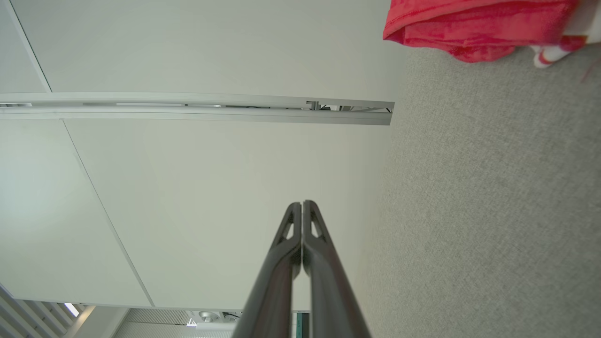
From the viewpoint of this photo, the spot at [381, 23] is 569 mm away.
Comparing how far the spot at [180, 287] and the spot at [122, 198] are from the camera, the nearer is the spot at [122, 198].
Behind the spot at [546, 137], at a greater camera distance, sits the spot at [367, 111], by 558 mm.
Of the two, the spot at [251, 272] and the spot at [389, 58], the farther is the spot at [251, 272].
